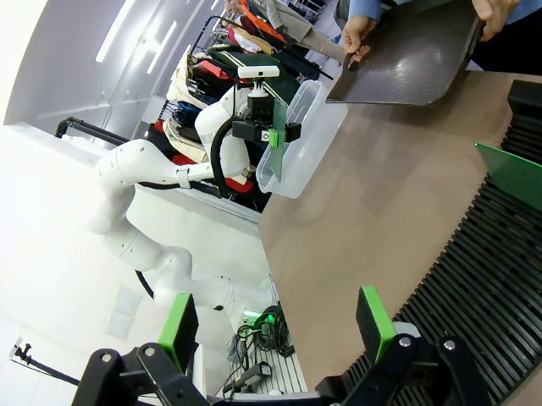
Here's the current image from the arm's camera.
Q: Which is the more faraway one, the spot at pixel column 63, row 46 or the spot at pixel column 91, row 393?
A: the spot at pixel column 63, row 46
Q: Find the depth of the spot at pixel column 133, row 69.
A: 12.4 feet
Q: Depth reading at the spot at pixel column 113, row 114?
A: 12.7 feet
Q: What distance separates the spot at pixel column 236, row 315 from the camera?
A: 3.2 feet
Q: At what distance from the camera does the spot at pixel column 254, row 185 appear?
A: 7.4 feet
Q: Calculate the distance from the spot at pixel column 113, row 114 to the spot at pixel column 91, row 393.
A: 15.2 feet
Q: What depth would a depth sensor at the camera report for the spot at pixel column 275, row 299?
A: 3.4 feet
